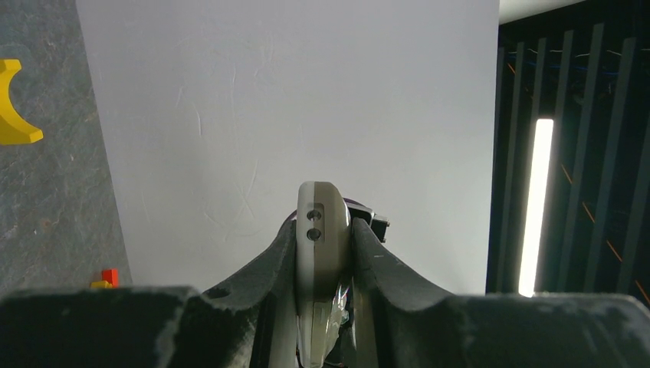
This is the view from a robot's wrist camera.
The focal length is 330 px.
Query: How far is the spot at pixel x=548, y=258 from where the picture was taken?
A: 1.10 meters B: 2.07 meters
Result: B
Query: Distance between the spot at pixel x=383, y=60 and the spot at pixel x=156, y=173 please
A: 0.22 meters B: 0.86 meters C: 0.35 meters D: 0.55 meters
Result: D
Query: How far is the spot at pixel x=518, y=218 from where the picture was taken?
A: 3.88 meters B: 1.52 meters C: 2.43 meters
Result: C
